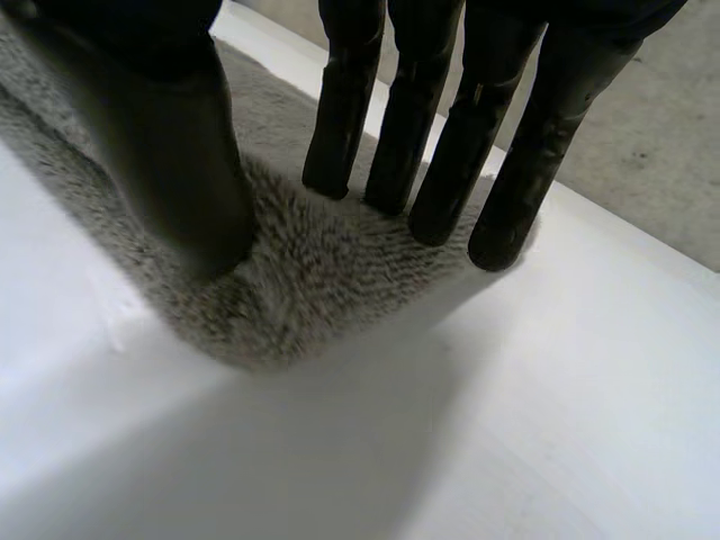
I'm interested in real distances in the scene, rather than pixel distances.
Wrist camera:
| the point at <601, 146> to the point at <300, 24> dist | 0.557 meters |
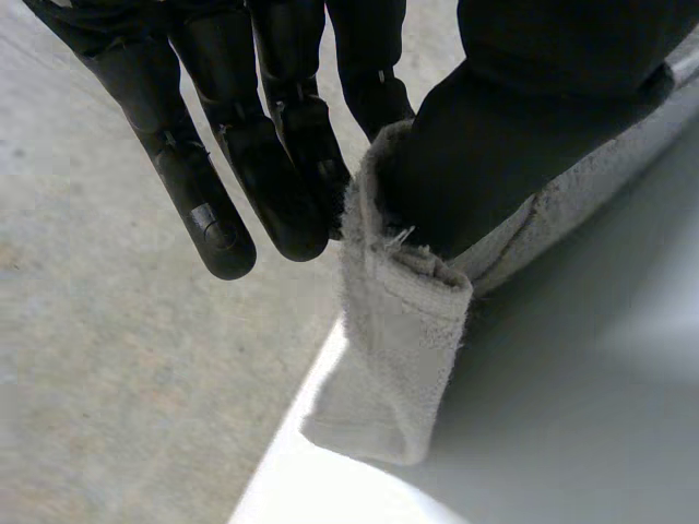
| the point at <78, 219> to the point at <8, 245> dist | 0.083 meters |
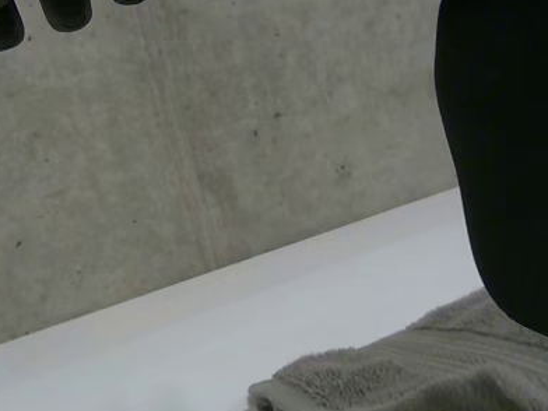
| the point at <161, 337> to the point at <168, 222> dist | 0.209 meters |
